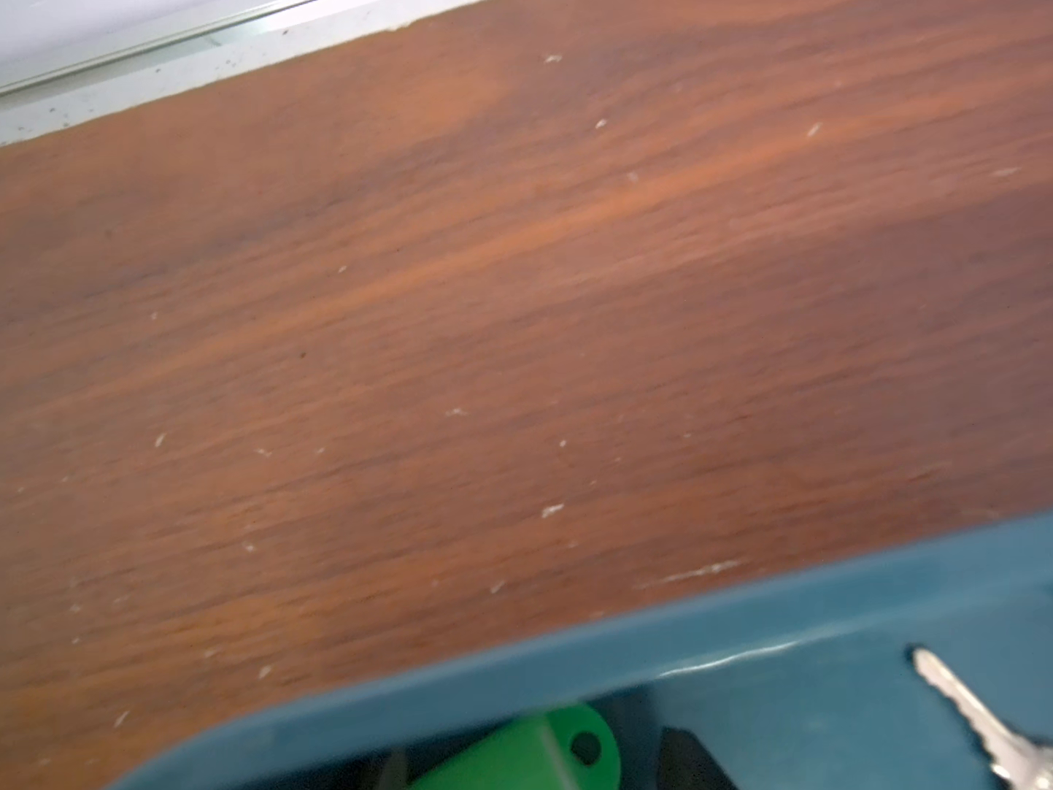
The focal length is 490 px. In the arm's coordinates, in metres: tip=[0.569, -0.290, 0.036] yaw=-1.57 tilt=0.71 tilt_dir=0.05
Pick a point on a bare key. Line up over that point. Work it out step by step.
Bare key: at (1052, 782)
Going straight down, the gripper lands at: (523, 724)
Gap right in the picture ≈ 0.100 m
Gap up in the picture ≈ -0.008 m
Picture right, in the arm's axes = (cos(yaw), sin(yaw)) = (cos(-1.57), sin(-1.57)) = (0.001, -1.000)
Picture up, in the arm's axes = (-sin(yaw), cos(yaw)) = (1.000, 0.001)
Move = gap right · picture right + gap up · picture up = 0.100 · (0.001, -1.000) + (-0.008) · (1.000, 0.001) = (-0.008, -0.100) m
Goal = tip + move = (0.569, -0.290) + (-0.008, -0.100) = (0.561, -0.390) m
Length of the move = √((-0.008)² + (-0.100)²) = 0.100 m
Lined up before the move (within 0.02 m)? 0.100 ≥ 0.02, so no
